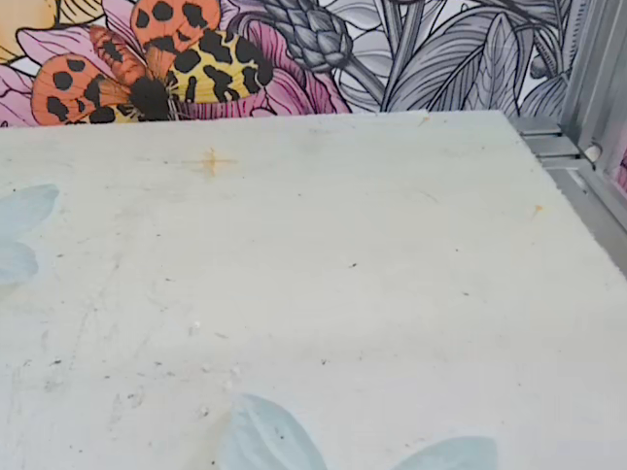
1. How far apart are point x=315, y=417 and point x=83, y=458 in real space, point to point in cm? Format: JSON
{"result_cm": 8.5}
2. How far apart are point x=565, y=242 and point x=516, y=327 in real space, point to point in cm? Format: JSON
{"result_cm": 7.7}
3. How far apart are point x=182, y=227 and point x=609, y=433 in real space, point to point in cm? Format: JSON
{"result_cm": 22.1}
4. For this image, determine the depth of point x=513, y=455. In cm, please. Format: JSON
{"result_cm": 22.9}
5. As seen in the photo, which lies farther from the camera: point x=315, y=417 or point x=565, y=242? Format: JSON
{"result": "point x=565, y=242"}
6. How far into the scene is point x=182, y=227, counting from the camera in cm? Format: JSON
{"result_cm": 34.3}
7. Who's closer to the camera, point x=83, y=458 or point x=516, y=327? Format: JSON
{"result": "point x=83, y=458"}
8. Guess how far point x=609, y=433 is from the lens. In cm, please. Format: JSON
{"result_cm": 23.8}
